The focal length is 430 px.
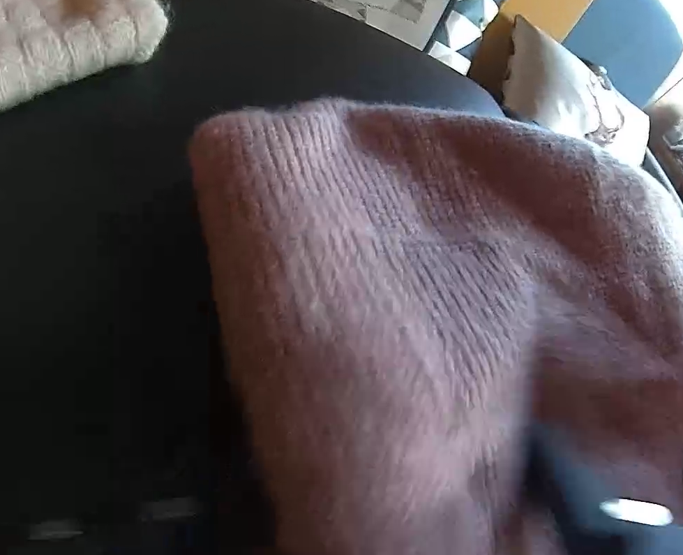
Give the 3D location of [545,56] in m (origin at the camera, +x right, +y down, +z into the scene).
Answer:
(0.393, -0.457, 0.715)

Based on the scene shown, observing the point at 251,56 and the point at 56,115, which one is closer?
the point at 56,115

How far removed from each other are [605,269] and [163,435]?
15.4 cm

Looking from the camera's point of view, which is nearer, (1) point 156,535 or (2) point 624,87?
(1) point 156,535

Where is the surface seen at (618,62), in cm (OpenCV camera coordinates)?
(67.2, -56.8, 82.2)

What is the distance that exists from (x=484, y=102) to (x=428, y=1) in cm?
41.0

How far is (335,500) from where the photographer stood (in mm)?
76

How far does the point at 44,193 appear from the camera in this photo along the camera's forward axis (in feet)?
0.435

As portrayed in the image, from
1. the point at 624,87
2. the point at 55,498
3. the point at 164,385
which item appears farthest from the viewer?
the point at 624,87

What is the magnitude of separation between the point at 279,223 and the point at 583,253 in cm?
10.2

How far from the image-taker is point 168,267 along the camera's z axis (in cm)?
14.4

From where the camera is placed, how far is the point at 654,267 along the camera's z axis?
0.127 m

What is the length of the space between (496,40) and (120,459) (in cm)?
92.5

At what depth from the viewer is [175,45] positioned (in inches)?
8.19

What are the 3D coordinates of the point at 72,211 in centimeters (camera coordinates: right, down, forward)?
(-10.0, -2.6, 13.5)

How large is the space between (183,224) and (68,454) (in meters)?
0.092

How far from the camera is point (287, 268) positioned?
3.82 inches

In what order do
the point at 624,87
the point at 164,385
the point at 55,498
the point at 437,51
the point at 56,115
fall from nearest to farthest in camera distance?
the point at 55,498, the point at 164,385, the point at 56,115, the point at 437,51, the point at 624,87

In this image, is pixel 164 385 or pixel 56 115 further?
pixel 56 115

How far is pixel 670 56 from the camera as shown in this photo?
80.6 centimetres

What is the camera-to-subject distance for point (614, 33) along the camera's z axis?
76.4 cm

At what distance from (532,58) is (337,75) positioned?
671 mm

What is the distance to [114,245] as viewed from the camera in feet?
0.452
